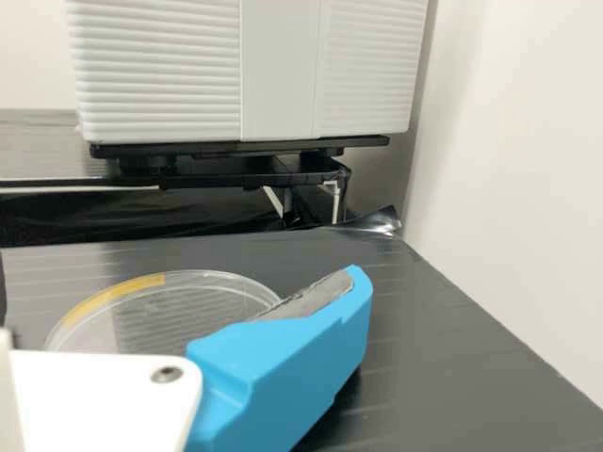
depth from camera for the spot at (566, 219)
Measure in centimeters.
about 32.6 cm
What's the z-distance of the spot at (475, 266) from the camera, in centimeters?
about 43.1 cm
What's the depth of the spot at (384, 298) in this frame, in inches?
about 8.0 in
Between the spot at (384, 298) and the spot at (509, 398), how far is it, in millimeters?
about 70 mm
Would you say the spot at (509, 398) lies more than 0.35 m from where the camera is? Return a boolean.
false
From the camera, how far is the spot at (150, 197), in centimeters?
about 101.4 cm
